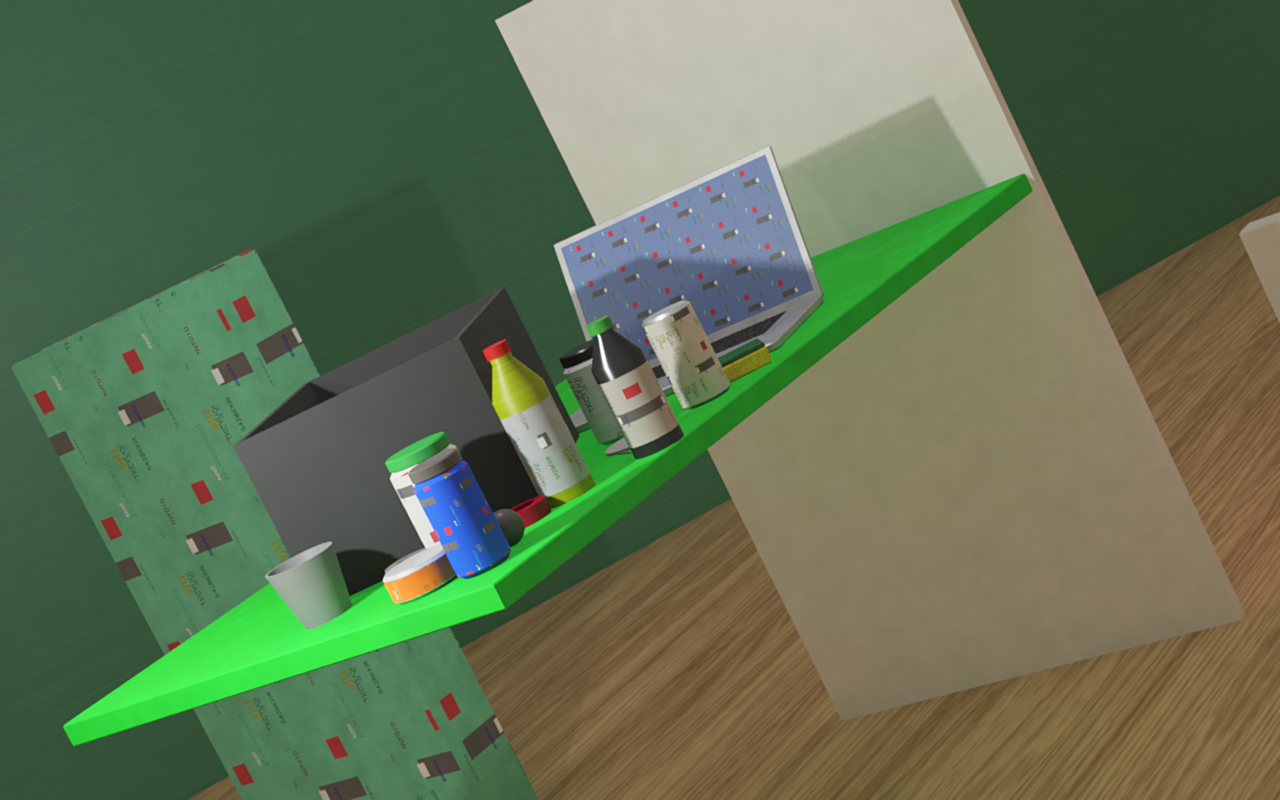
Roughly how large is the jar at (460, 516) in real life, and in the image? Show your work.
Real span ≈ 13.7 cm
Edges: (430, 457), (488, 570)
Apparent span = √((488 - 430)² + (570 - 457)²) = 127 px
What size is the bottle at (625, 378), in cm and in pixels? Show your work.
Real span ≈ 16.6 cm
Edges: (596, 320), (661, 449)
Apparent span = √((661 - 596)² + (449 - 320)²) = 144 px
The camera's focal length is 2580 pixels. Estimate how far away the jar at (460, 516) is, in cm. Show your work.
Distance from the camera = focal length · real span / apparent span = 2580 · 13.7 / 127 = 278.3 cm
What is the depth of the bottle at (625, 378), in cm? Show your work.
Distance from the camera = focal length · real span / apparent span = 2580 · 16.6 / 144 = 297.4 cm
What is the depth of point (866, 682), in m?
4.297
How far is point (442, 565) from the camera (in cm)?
280.5
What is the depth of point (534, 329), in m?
6.463
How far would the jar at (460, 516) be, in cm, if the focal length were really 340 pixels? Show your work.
Distance from the camera = focal length · real span / apparent span = 340 · 13.7 / 127 = 36.7 cm
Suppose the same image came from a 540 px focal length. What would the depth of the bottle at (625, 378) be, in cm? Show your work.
Distance from the camera = focal length · real span / apparent span = 540 · 16.6 / 144 = 62.2 cm
